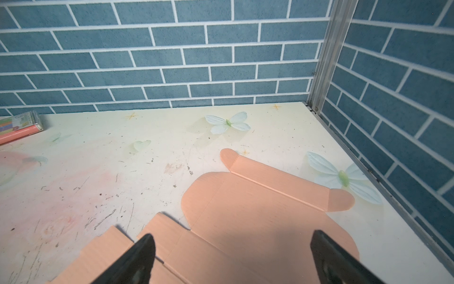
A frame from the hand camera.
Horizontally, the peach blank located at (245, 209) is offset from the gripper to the right.
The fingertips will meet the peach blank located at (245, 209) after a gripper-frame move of 22 mm to the right, 77 mm down and 96 mm forward.
